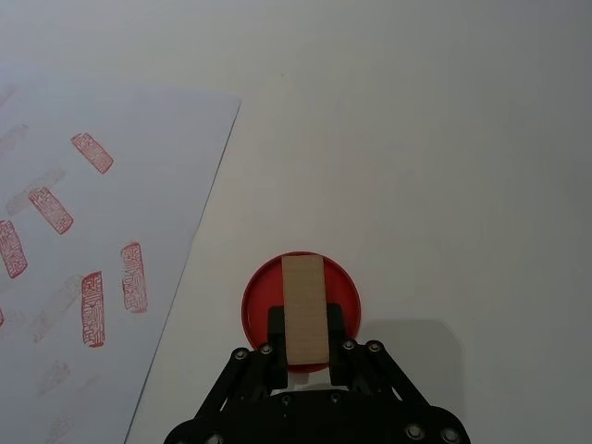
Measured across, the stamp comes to 18 mm.
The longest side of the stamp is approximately 45 mm.
